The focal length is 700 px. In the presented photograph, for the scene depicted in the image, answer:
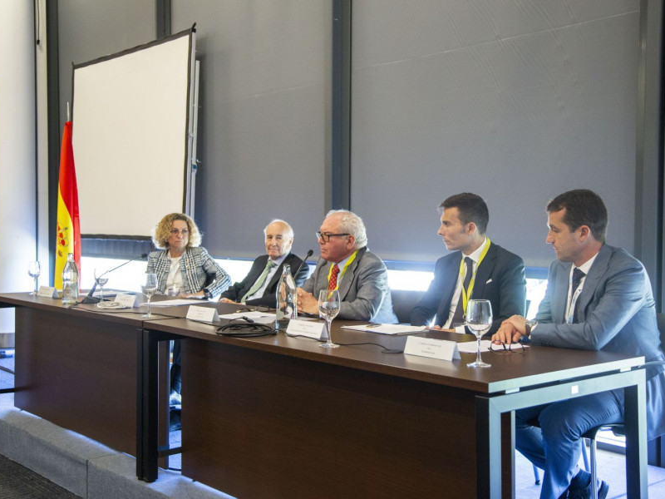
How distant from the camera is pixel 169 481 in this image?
2.66 meters

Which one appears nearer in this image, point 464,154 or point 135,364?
point 135,364

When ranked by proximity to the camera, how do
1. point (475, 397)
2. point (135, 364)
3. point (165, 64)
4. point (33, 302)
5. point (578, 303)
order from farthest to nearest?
point (165, 64)
point (33, 302)
point (135, 364)
point (578, 303)
point (475, 397)

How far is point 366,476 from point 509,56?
7.92 ft

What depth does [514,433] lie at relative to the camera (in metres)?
1.66

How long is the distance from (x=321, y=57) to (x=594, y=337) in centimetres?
300

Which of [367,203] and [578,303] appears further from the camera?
[367,203]

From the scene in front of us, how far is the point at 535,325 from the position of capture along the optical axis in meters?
2.22

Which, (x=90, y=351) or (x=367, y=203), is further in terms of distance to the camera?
(x=367, y=203)

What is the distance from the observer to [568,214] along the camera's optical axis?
238 centimetres

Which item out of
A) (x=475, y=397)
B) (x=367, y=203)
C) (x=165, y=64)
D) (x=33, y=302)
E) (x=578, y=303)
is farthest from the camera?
(x=165, y=64)

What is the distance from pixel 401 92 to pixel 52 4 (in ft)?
15.3

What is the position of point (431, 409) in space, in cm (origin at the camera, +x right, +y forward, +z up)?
(26, 184, -42)

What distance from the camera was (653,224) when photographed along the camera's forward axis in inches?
118

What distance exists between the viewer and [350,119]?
14.7 feet

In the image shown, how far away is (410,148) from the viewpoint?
13.5 feet

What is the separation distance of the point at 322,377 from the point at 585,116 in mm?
1972

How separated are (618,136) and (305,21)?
2349 mm

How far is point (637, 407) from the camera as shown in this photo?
1959 millimetres

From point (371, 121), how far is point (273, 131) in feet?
2.91

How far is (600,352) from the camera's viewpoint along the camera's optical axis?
2019 mm

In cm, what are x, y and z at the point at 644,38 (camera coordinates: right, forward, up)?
(136, 305, 92)

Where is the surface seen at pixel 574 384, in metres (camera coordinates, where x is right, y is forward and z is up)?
(0.61, 1.77, -0.34)
